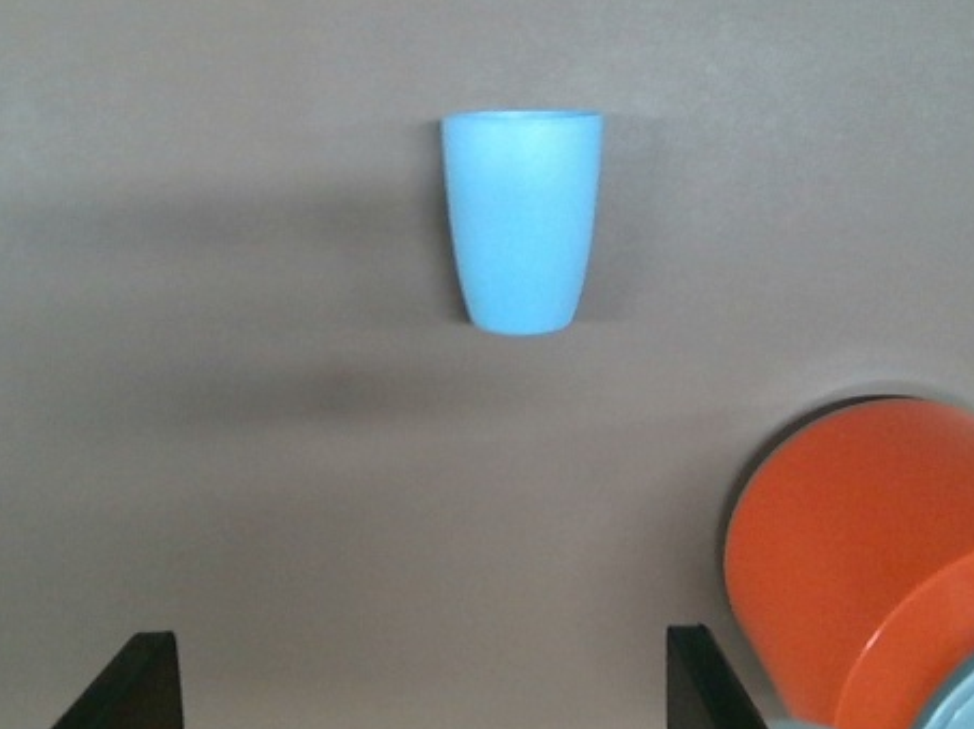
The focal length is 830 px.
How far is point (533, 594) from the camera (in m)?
0.502
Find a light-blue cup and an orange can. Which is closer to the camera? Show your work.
Light-blue cup: at (520, 166), depth ≈ 37.7 cm
Orange can: at (899, 537), depth ≈ 34.2 cm
Comparison: 34.2 < 37.7
Closer to the camera: orange can
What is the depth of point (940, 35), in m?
0.427
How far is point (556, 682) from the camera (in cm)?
51.4
